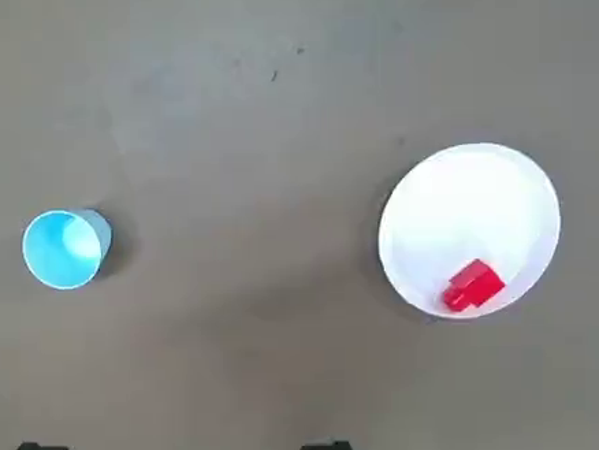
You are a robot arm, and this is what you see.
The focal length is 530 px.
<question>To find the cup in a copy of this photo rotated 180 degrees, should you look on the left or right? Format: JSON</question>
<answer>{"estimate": "right"}</answer>
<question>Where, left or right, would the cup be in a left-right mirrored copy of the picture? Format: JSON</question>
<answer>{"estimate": "right"}</answer>
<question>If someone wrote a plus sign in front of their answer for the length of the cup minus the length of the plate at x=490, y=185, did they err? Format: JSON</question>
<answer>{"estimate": "yes"}</answer>
